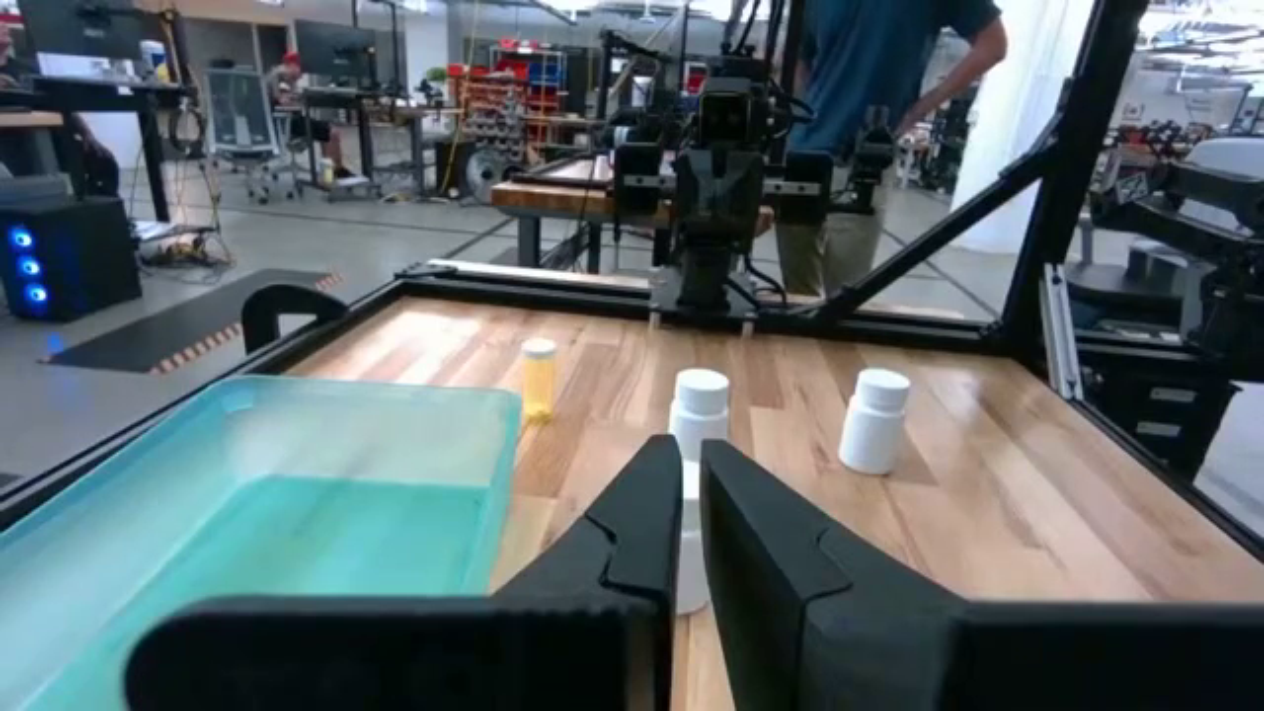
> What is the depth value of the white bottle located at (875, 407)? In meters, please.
0.460 meters
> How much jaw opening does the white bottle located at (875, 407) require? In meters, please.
0.040 meters
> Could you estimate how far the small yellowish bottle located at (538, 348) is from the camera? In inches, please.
20.8 inches
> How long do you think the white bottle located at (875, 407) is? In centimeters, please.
7.9 centimeters
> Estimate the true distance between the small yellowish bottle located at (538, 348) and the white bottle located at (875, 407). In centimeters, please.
26.6 centimeters
